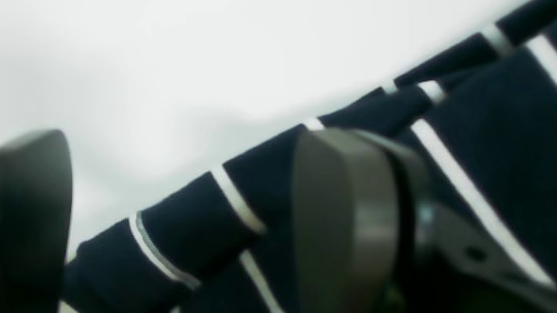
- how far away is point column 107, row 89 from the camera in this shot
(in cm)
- The estimated depth of point column 107, row 89 from the camera is 18.2 cm.
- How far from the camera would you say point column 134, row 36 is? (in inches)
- Looking through the camera, point column 134, row 36 is about 7.1 in away.
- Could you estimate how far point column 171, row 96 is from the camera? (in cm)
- In this image, the depth of point column 171, row 96 is roughly 17.4 cm.
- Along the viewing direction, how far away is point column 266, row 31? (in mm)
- The estimated depth of point column 266, row 31 from the camera is 166 mm.
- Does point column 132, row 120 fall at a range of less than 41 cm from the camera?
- Yes.
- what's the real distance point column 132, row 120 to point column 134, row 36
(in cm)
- The distance of point column 132, row 120 from point column 134, row 36 is about 2.7 cm.
